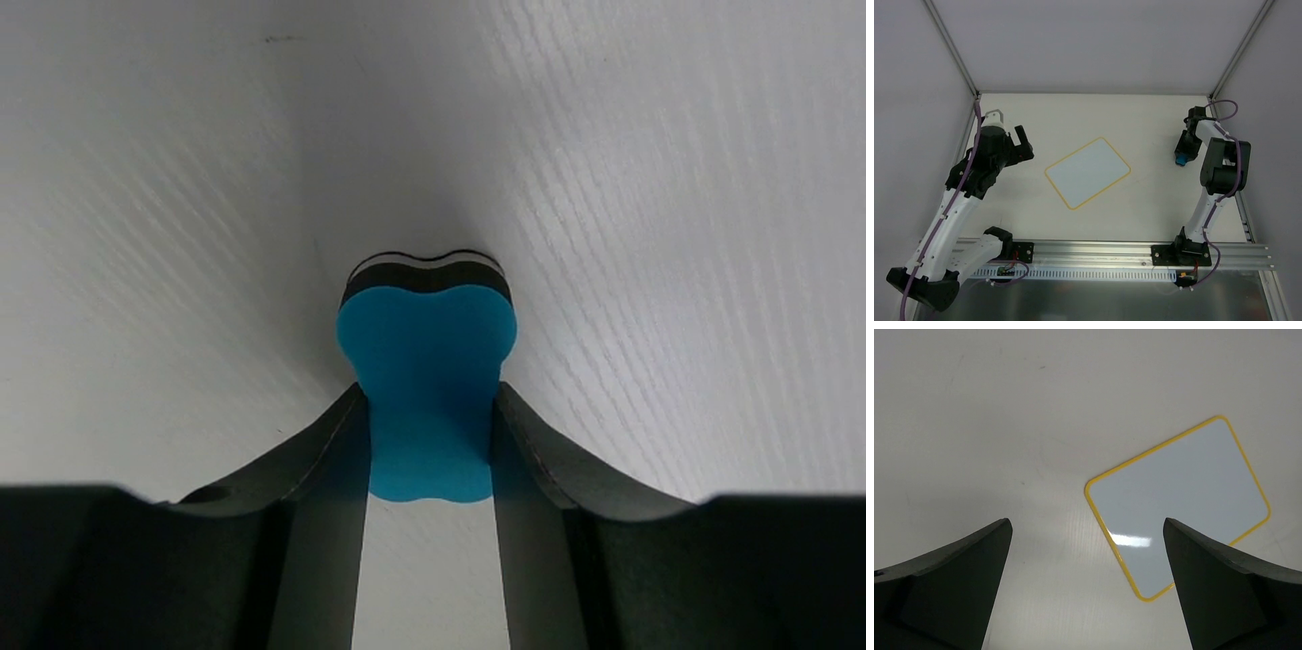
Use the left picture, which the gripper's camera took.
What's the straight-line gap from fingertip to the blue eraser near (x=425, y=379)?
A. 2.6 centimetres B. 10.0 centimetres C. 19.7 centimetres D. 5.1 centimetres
A. 2.6 centimetres
